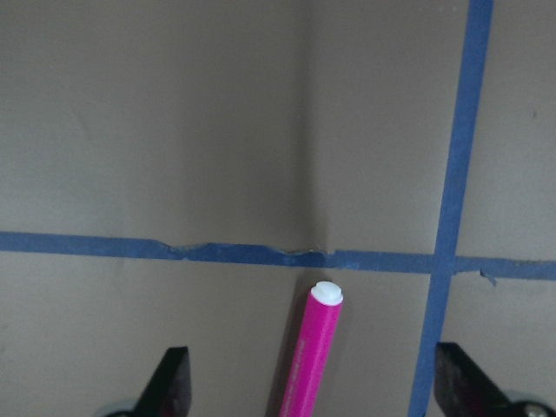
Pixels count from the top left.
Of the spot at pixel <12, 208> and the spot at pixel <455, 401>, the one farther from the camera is the spot at pixel <12, 208>.
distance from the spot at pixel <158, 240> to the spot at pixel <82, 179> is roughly 1.7 in
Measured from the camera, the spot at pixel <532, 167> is 7.1 in away.
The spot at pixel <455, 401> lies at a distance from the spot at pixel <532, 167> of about 4.4 in.
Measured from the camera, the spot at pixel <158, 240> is 7.6 in away.
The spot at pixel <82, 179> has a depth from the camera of 7.3 in.
